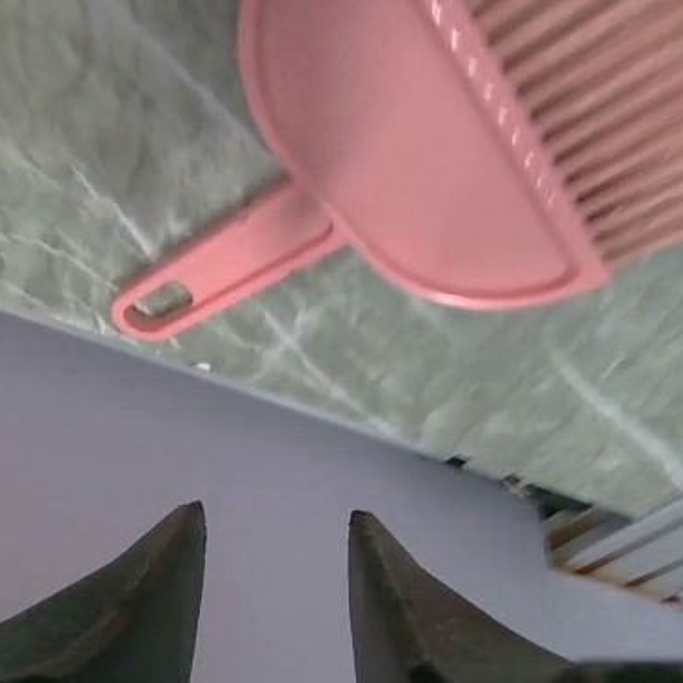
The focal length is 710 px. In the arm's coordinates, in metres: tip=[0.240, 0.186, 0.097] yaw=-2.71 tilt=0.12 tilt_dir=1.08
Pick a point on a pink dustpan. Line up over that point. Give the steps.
Pink dustpan: pixel (407, 144)
Spot straight below the gripper: (318, 260)
Error right in the image ≈ 0.021 m
Error up in the image ≈ 0.034 m
Image right, in the arm's axes = (cos(yaw), sin(yaw)) = (cos(-2.71), sin(-2.71)) = (-0.908, -0.418)
Image up, in the arm's axes = (-sin(yaw), cos(yaw)) = (0.418, -0.908)
Move = error right · image right + error up · image up = 0.021 · (-0.908, -0.418) + 0.034 · (0.418, -0.908) = (-0.005, -0.040) m
Goal = tip + move = (0.240, 0.186) + (-0.005, -0.040) = (0.235, 0.146) m
Distance to move = √((-0.005)² + (-0.040)²) = 0.040 m
Lined up before the move (within 0.02 m)? 0.040 ≥ 0.02, so no
